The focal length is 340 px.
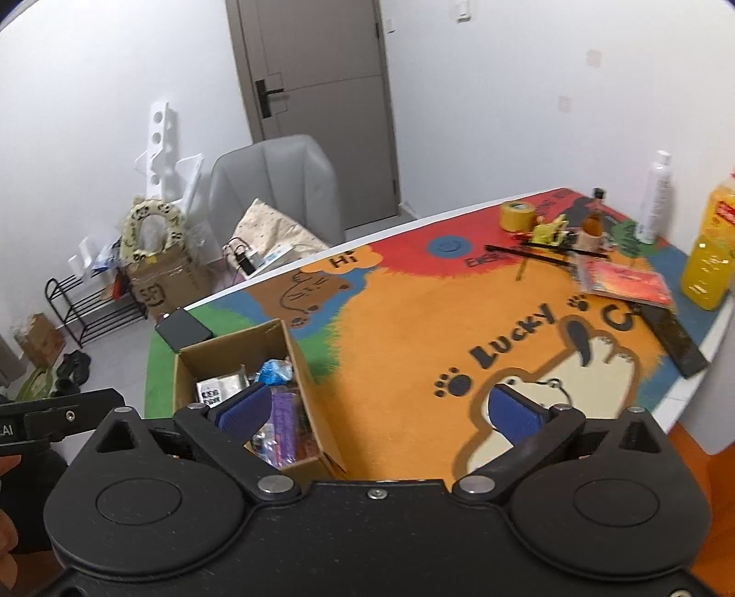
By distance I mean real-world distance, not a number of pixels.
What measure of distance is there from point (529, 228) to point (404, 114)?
58.56 inches

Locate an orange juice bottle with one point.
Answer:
(710, 257)

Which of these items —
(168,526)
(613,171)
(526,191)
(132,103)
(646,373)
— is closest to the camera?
(168,526)

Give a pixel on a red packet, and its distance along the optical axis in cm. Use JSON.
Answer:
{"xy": [625, 283], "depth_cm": 52.4}

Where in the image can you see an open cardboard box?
(303, 363)

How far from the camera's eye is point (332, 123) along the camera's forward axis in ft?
6.191

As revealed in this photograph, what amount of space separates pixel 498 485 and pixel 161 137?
6.712ft

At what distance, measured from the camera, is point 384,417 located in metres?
0.420

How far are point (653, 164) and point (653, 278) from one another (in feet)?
0.929

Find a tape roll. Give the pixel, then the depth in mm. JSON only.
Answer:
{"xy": [517, 216], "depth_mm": 698}

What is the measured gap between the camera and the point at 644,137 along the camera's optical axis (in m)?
0.618

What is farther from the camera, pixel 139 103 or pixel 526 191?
pixel 139 103

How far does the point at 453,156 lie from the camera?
5.100ft

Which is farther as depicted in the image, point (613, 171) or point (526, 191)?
point (526, 191)

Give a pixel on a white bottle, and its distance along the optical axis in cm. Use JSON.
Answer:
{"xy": [657, 198], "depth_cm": 57.3}

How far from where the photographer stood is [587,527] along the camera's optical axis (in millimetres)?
39

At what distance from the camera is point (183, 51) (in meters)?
1.262

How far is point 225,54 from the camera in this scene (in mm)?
1384

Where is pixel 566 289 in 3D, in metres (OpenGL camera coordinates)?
(0.347, 0.027, -0.561)

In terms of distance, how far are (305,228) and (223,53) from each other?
125.9 cm

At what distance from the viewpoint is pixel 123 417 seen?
2.79 inches

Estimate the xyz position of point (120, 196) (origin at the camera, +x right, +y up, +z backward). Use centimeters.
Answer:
(-154.1, 64.5, -155.4)
